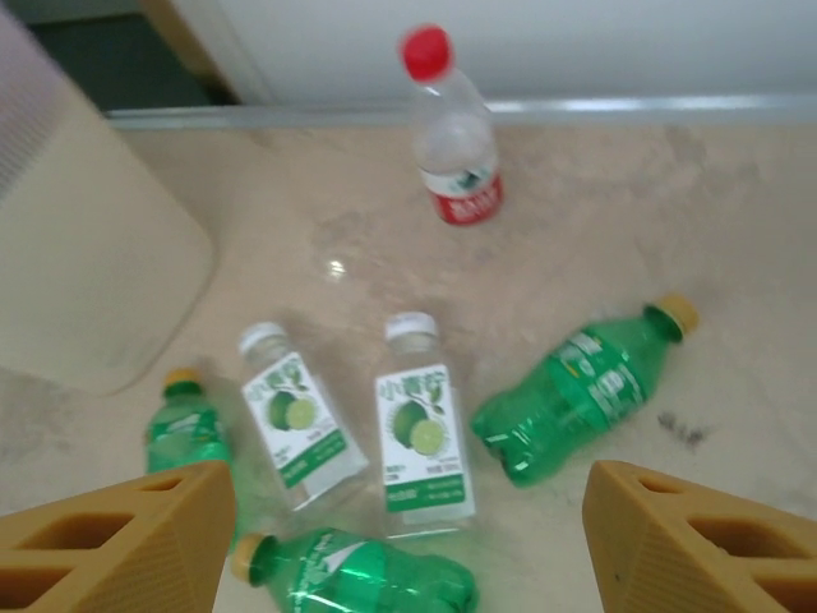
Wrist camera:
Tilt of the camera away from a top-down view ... 33°
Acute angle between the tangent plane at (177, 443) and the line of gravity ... 74°
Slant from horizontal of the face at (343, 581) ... 19°
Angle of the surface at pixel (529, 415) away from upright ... 76°
